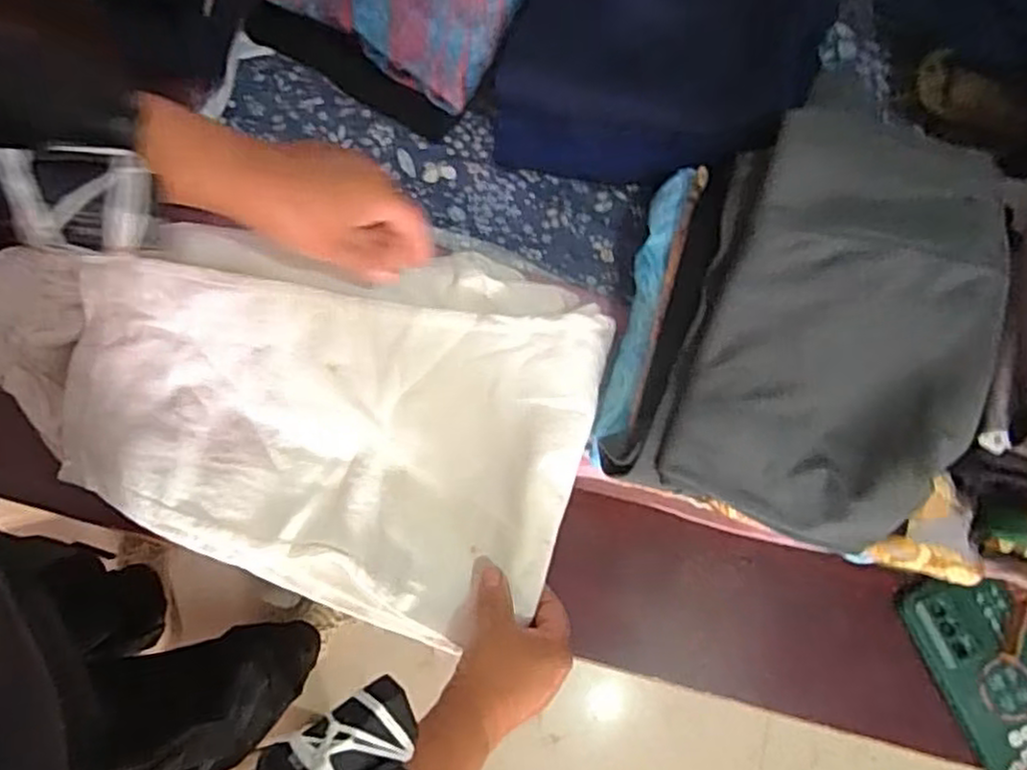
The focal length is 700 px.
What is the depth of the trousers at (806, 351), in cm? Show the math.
Endpoints: (879, 108), (750, 520)
True size: about 27.1 cm
Size in pixels = sqrt((879 - 750)^2 + (520 - 108)^2) = 432 px
Distance = focal length * true size / size in pixels = 700 * 27.1 / 432 = 43.9 cm
